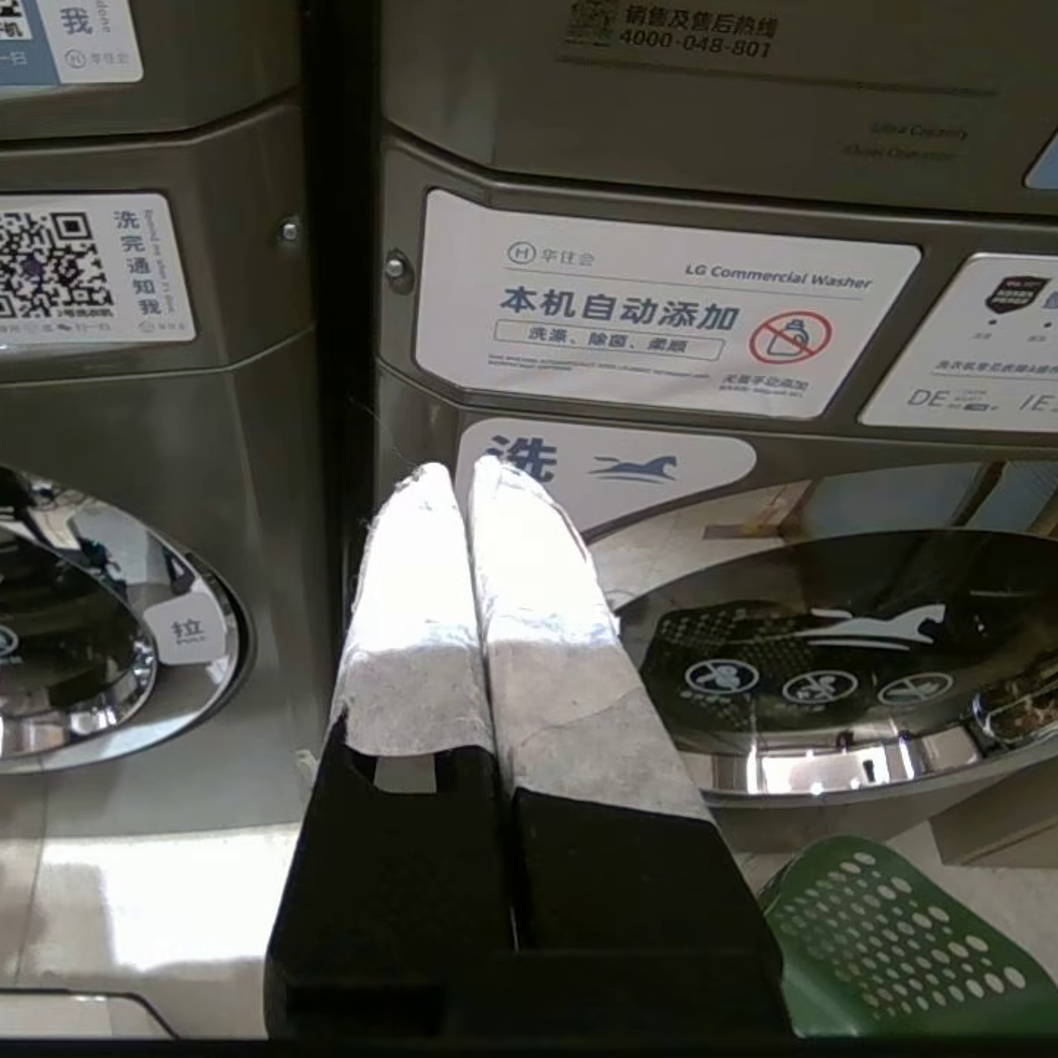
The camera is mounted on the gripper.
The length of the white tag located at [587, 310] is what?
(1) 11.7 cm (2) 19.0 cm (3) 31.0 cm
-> 2
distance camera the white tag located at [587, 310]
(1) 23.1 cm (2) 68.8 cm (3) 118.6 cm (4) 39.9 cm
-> 4
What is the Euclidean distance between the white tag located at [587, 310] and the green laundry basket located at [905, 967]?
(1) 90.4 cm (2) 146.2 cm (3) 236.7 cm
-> 1
